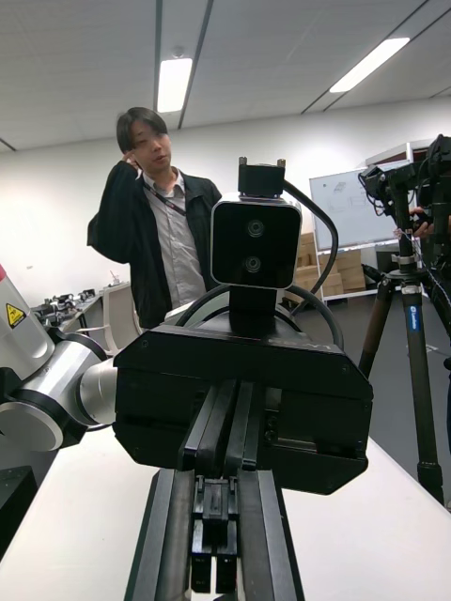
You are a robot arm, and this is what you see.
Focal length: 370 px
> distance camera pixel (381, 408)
I'd say 2.25 metres.
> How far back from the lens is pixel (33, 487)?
1.91 metres from the camera.
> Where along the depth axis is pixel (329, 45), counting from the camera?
3.63 metres, roughly.
